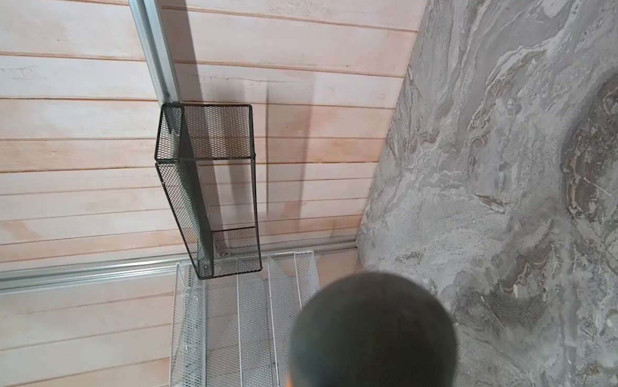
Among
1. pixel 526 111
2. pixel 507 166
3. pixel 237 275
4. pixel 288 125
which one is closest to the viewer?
pixel 526 111

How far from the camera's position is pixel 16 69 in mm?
570

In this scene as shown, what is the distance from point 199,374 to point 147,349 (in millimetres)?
168

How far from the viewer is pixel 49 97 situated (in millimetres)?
603

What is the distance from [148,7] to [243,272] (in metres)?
0.48

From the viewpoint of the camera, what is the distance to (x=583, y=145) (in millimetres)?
256

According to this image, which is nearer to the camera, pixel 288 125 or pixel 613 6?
pixel 613 6

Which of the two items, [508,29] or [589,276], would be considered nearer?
[589,276]

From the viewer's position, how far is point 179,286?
0.83m

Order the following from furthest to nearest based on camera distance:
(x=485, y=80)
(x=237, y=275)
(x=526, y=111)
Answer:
(x=237, y=275) → (x=485, y=80) → (x=526, y=111)

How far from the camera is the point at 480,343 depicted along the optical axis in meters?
0.40

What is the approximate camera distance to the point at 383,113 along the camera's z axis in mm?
679

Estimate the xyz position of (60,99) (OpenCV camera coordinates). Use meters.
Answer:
(-0.374, -0.131, 0.608)

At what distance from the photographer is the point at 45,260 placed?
89.5cm

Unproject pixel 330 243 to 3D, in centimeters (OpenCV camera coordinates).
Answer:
(6.3, 13.3, 97.0)

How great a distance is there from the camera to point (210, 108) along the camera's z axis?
0.59 metres

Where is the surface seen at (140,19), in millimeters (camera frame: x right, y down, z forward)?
(-210, -207, 502)

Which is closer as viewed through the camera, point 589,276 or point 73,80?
point 589,276

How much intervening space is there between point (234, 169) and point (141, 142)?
162 mm

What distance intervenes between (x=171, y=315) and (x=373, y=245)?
505 mm

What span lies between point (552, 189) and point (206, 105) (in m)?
0.50

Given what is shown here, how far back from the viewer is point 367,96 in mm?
648

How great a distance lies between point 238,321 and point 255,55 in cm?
49.3
